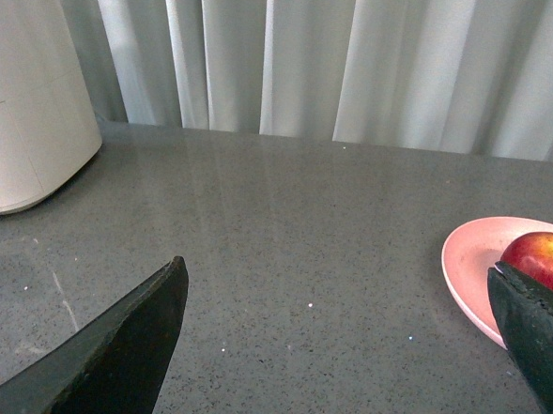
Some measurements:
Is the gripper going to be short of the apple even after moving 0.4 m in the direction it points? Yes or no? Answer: no
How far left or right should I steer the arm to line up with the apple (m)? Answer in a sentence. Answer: Seen from the wrist camera, the apple is offset from the fingertips by 0.233 m right.
